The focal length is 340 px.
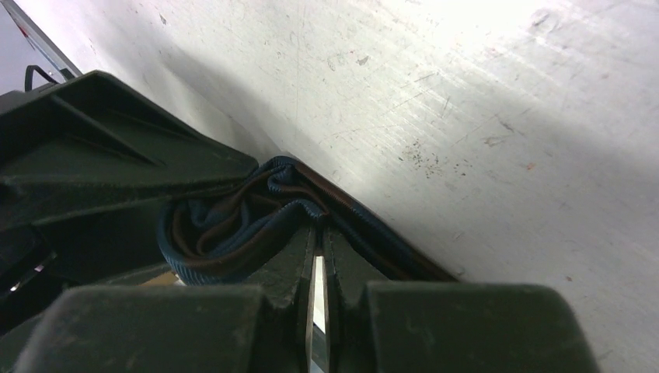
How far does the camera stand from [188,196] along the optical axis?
5.31 inches

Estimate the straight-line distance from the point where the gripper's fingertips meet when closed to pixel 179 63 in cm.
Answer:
11.2

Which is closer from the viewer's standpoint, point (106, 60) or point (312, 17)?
point (312, 17)

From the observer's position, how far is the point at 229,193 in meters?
0.143

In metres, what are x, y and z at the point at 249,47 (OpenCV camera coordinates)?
(-0.028, -0.049, 0.119)

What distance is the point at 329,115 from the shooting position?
10.9 cm

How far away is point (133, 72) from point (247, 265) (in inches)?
8.00

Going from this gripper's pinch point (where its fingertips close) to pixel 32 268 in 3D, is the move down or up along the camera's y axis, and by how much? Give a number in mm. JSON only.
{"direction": "down", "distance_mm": 18}

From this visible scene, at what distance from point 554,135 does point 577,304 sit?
0.047m

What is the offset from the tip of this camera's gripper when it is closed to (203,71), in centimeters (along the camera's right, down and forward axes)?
(-5.5, -7.2, 0.9)

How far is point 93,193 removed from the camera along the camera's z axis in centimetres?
11.7

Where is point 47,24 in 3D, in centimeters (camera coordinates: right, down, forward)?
(-33.5, -19.4, 40.0)

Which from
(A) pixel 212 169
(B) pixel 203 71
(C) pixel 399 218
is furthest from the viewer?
(B) pixel 203 71

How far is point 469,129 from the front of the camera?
0.247ft

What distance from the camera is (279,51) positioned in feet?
0.354

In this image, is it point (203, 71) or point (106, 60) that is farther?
point (106, 60)

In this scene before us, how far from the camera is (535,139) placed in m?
0.066

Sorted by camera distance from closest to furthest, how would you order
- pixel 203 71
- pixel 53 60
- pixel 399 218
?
pixel 399 218 < pixel 203 71 < pixel 53 60

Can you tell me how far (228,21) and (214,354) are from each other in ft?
0.386

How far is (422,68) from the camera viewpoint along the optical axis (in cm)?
7.5

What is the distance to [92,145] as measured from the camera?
0.434 feet

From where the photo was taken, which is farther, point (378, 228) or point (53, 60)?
point (53, 60)

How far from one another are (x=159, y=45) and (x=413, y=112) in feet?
0.511

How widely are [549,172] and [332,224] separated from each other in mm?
81

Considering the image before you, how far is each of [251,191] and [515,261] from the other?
100 millimetres

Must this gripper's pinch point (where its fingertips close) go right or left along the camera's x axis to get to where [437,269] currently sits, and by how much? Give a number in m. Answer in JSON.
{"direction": "right", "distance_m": 0.041}

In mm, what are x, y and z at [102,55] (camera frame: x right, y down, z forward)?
(-194, -113, 288)
